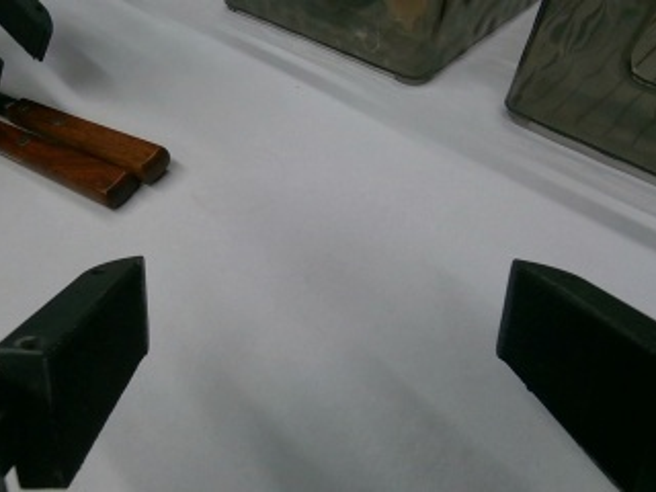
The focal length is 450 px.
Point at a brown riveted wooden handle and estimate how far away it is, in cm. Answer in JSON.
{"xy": [101, 181], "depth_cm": 17.3}
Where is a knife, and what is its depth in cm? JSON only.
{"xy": [117, 148], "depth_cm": 18.2}
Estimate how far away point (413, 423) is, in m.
0.117
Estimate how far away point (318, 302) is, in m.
0.143
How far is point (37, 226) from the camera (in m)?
0.177
